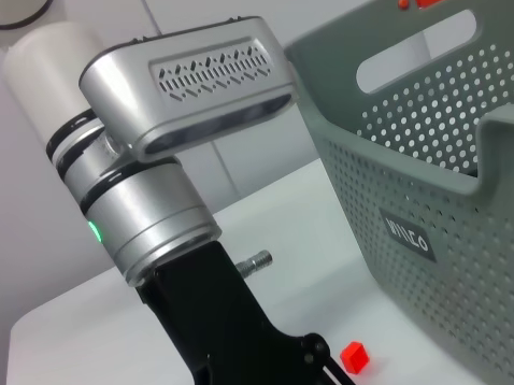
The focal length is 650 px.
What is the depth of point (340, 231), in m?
0.597
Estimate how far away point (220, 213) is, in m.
0.751
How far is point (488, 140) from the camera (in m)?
0.210
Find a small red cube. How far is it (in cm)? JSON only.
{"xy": [353, 354], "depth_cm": 41.2}
